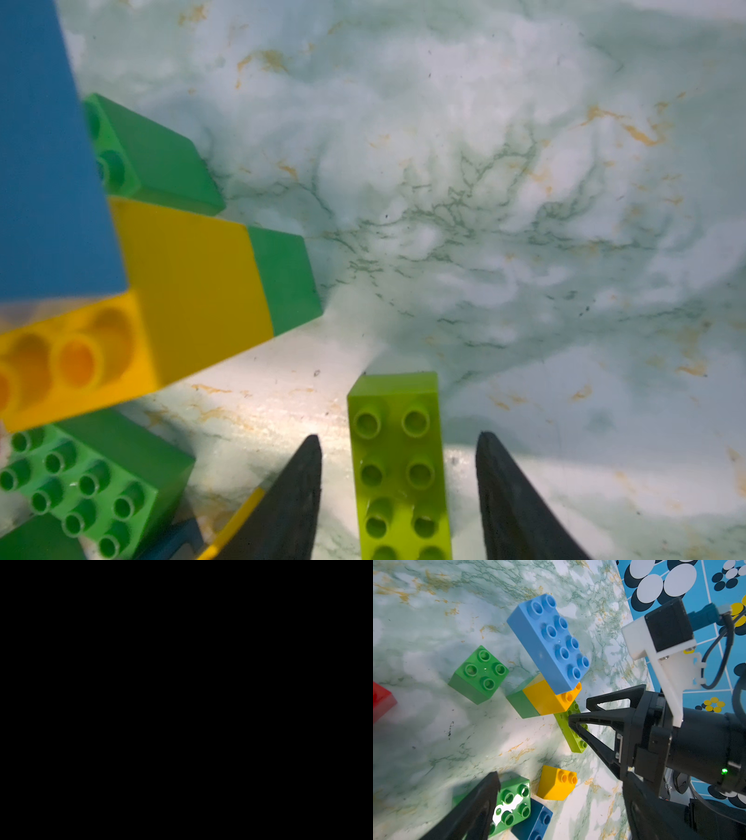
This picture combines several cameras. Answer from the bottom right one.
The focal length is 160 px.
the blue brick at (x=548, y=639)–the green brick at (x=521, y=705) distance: 3.5 inches
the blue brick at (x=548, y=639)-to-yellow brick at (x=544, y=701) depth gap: 1.6 inches
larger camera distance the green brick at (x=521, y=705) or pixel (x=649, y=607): pixel (x=649, y=607)
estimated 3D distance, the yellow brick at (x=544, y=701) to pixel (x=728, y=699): 23.5 inches
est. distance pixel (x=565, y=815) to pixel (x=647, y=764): 5.4 inches
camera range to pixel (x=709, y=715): 5.4 inches
